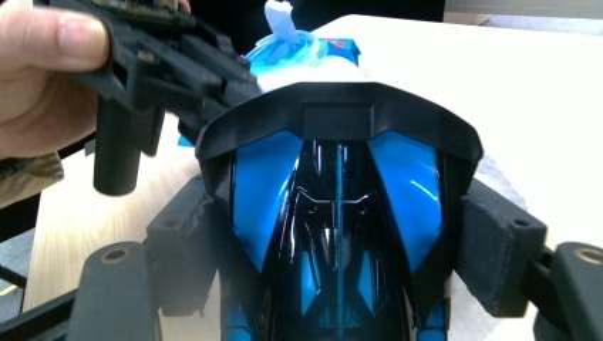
### Which has the larger depth value, point (360, 179) or point (415, 71)?
A) point (415, 71)
B) point (360, 179)
A

### Which has the larger depth value, point (322, 228) or point (433, 78)?
A) point (433, 78)
B) point (322, 228)
A

### Which has the larger depth value, point (447, 245) or point (192, 78)?
A) point (192, 78)
B) point (447, 245)
A

### Find the distance between point (113, 111) and the camera.
A) 83 mm
B) 166 mm
B

### what's the real distance point (192, 78) to point (322, 228)
A) 174 mm
B) 114 mm
C) 75 mm
C

